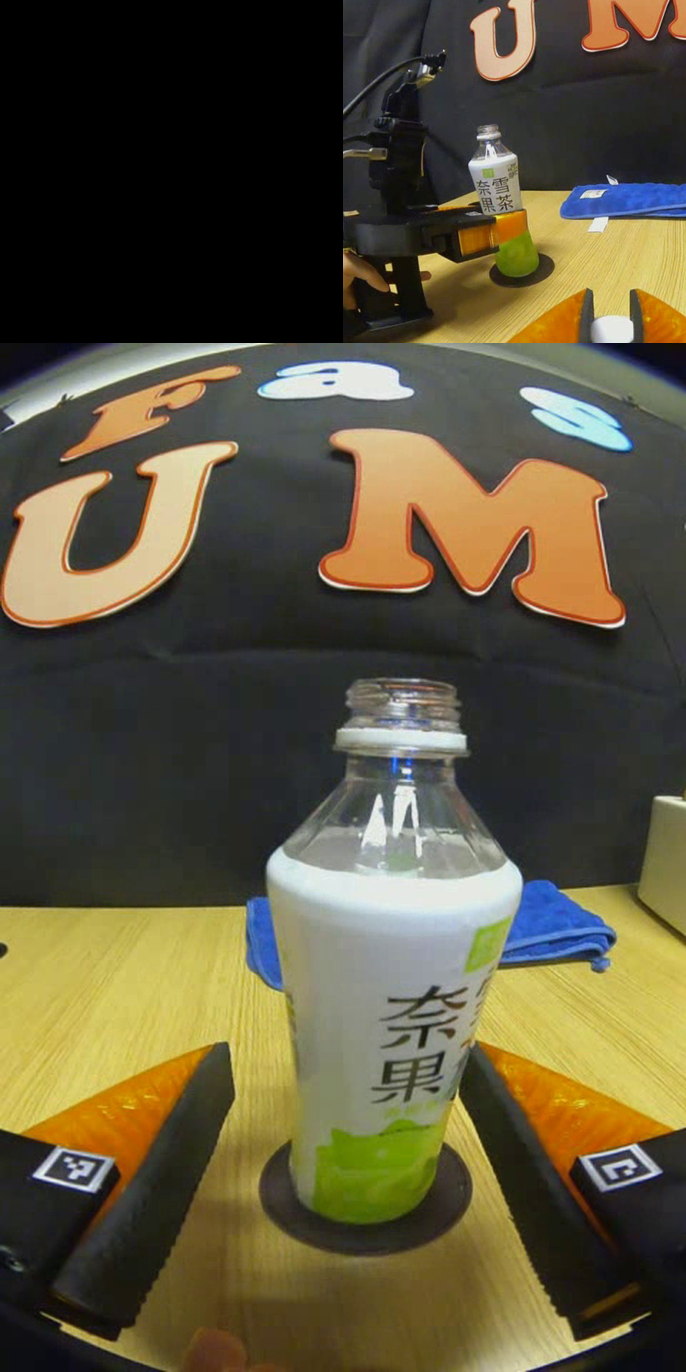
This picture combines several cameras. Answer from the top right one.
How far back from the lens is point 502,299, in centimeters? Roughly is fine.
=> 27cm
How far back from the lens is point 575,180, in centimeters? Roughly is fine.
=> 69cm
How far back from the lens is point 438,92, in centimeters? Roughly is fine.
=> 85cm
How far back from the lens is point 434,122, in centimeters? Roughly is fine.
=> 84cm
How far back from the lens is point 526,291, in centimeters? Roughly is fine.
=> 27cm
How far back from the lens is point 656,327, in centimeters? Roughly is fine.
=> 9cm
